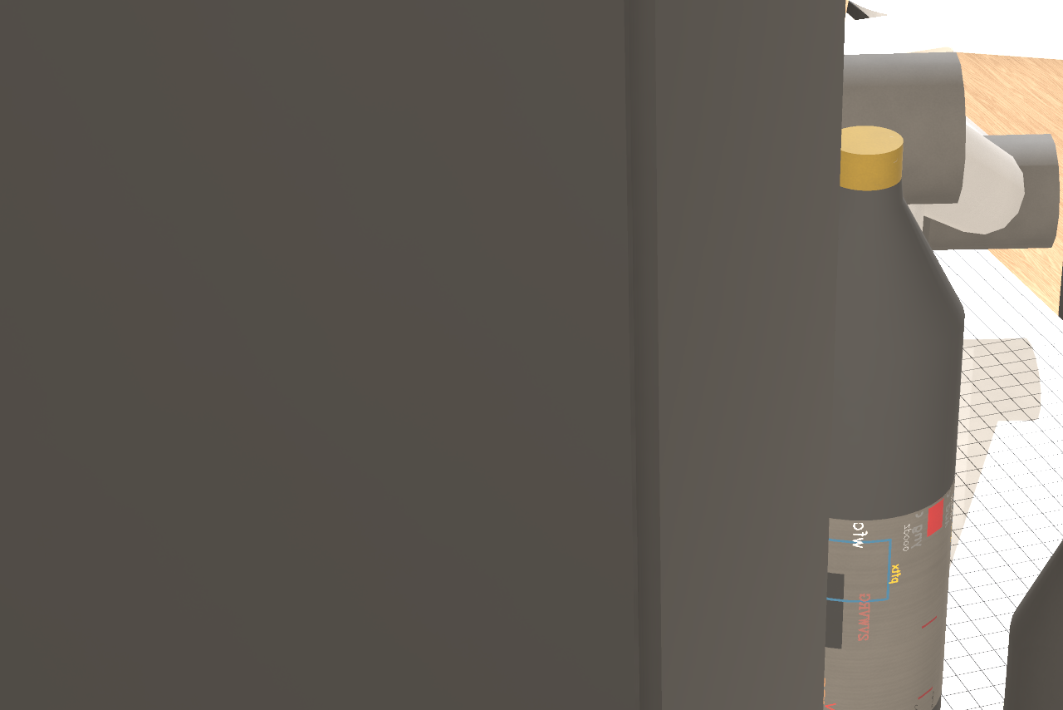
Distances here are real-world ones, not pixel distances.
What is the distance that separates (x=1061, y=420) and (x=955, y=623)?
22.2cm

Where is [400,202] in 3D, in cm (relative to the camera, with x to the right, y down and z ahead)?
(-4.0, -4.6, 69.7)

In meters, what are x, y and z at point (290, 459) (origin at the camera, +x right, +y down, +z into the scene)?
(-0.080, 0.035, 0.765)

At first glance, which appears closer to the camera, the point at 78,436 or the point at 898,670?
the point at 78,436

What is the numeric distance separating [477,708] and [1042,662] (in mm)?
208

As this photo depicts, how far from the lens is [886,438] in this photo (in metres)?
0.96

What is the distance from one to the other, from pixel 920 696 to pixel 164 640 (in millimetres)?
372

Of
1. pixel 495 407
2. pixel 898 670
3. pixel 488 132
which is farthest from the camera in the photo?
pixel 898 670

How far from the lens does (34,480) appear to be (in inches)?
32.48

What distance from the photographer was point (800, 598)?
870 mm

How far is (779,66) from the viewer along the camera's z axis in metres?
0.74

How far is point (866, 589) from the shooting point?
995mm

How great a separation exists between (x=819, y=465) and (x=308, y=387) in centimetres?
21.5

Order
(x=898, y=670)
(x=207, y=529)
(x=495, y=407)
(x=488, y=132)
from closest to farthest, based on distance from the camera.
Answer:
(x=488, y=132) < (x=495, y=407) < (x=207, y=529) < (x=898, y=670)

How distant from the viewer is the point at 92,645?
2.793 ft

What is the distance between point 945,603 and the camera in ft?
3.39

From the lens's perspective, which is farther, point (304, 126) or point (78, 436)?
point (78, 436)

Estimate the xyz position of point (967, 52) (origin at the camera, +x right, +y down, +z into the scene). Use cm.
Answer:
(81.8, -56.6, 431.8)

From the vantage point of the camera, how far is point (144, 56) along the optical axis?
0.71 meters

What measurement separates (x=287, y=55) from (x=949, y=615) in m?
0.61

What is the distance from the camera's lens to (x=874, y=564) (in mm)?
989

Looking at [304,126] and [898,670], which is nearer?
[304,126]

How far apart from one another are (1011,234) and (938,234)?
0.04 meters
